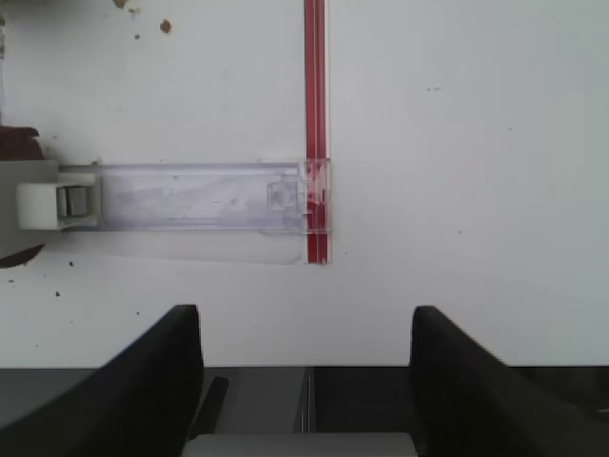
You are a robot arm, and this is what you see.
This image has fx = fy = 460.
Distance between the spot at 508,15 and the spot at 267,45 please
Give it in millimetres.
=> ~119 mm.
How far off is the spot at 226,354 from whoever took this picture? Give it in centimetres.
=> ~25.1 cm.
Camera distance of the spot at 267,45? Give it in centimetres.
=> ~23.2 cm.
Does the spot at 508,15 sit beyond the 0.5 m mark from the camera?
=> No.
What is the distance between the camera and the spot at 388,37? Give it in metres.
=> ~0.231 m.
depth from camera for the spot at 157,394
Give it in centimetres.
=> ~9.0 cm.
